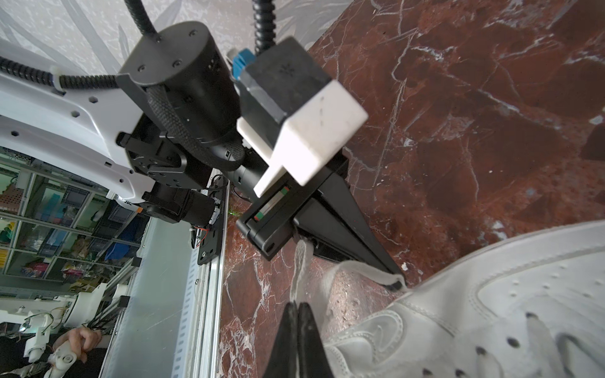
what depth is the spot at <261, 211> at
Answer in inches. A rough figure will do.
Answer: 6 in
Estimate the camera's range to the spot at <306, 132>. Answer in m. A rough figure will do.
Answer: 0.08 m
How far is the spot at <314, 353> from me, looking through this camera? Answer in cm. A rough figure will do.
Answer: 7 cm
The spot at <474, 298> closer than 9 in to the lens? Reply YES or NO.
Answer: YES
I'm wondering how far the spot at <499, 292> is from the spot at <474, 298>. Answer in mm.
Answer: 12 mm
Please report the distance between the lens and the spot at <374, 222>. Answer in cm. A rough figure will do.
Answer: 22 cm
